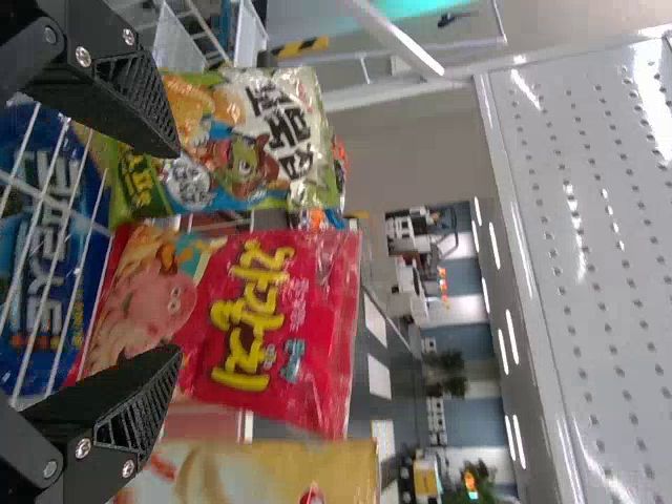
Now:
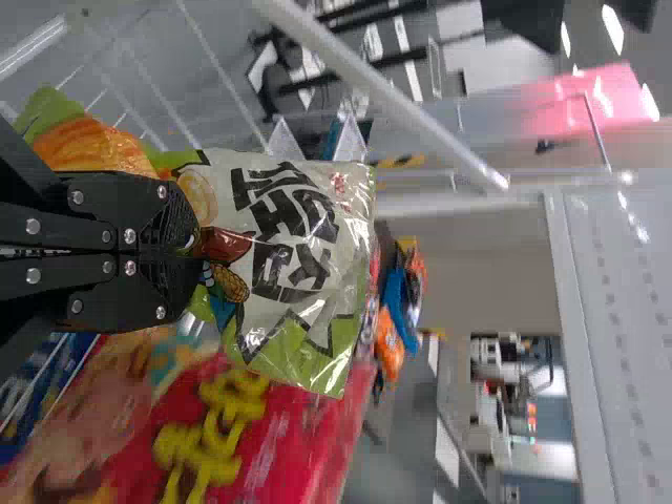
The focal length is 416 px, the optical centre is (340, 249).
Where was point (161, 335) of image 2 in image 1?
[173, 238]
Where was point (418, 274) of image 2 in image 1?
[341, 162]
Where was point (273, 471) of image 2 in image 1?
[308, 317]
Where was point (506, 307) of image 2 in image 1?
[420, 183]
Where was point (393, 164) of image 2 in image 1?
[299, 49]
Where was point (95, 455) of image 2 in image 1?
[162, 334]
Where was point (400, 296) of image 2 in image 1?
hidden
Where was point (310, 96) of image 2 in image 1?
out of view
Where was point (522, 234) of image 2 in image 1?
[431, 112]
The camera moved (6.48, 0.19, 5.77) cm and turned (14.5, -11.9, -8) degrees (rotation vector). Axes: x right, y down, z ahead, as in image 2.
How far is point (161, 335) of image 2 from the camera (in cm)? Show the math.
In image 1: (173, 238)
Lens distortion: small
With the camera's turn undone = (173, 238) rotated by (-14.5, 11.9, 8) degrees = (261, 326)
Parallax in x = 261 - 161 = 100 px
Pixels from centre = 261 - 340 = -79 px
Depth = (focal length * move right - pixels from centre * move ahead) / parallax = (416 * 6.48 - (-79) * 5.77) / 100 = (2695.68 - (-455.83)) / 100 = 3151.51 / 100 = 31.5 cm
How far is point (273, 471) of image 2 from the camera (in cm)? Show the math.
In image 1: (308, 317)
Lens distortion: small
With the camera's turn undone = (308, 317) rotated by (-14.5, 11.9, 8) degrees = (378, 433)
Parallax in x = 378 - 273 = 105 px
Pixels from centre = 378 - 340 = 38 px
Depth = (focal length * move right - pixels from centre * move ahead) / parallax = (416 * 6.48 - 38 * 5.77) / 105 = (2695.68 - 219.26) / 105 = 2476.42 / 105 = 23.6 cm
